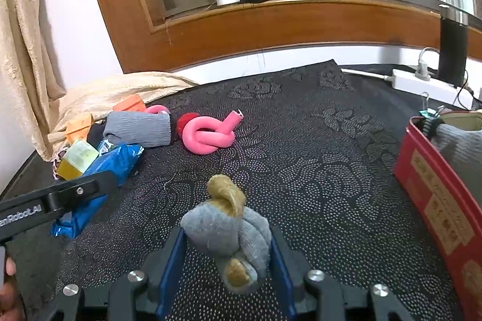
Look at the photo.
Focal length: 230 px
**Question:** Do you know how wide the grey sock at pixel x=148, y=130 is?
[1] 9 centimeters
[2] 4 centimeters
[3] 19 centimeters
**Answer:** [2]

